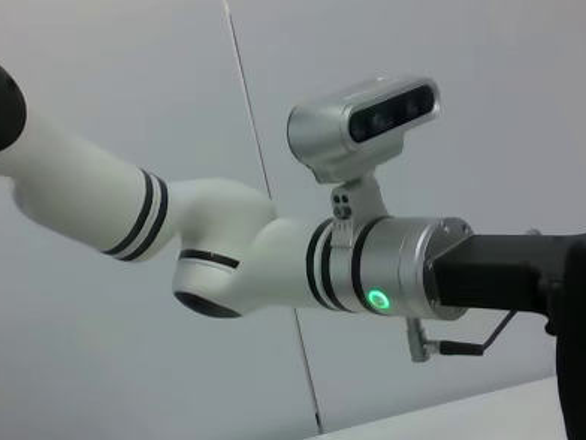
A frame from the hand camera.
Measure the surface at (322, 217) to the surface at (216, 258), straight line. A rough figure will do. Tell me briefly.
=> 12 inches or so.
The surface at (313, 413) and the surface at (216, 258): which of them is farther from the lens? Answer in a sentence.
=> The surface at (313, 413) is more distant.
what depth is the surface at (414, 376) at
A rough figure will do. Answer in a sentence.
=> The camera is 35 inches from the surface at (414, 376).
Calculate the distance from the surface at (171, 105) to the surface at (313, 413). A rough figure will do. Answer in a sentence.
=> That's roughly 13 inches.
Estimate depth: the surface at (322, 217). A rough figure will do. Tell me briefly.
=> About 34 inches from the camera.
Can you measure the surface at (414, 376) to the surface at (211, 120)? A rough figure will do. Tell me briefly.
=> Close to 12 inches.
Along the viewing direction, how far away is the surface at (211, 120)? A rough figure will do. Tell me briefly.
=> Maybe 33 inches.
